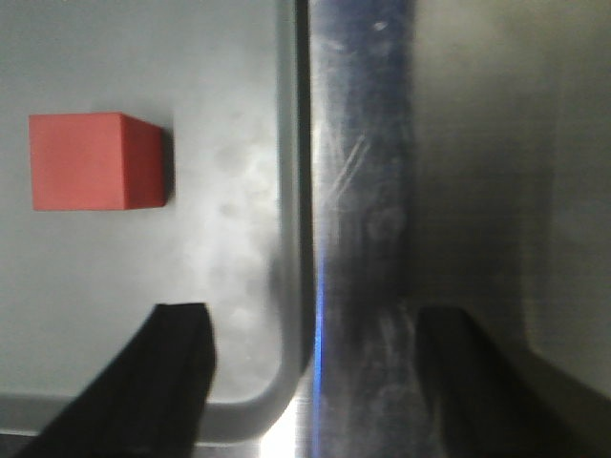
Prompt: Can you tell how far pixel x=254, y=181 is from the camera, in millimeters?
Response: It's roughly 201 millimeters from the lens.

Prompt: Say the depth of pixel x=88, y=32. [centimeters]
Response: Approximately 21.4 centimeters.

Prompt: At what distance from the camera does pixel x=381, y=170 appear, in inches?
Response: It's about 7.8 inches away.

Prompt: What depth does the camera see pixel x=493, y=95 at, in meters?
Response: Pixel x=493, y=95 sits about 0.190 meters away.

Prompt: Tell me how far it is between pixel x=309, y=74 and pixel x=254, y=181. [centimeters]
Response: 5.1 centimeters

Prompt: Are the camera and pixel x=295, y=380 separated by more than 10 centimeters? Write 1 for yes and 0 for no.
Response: 1

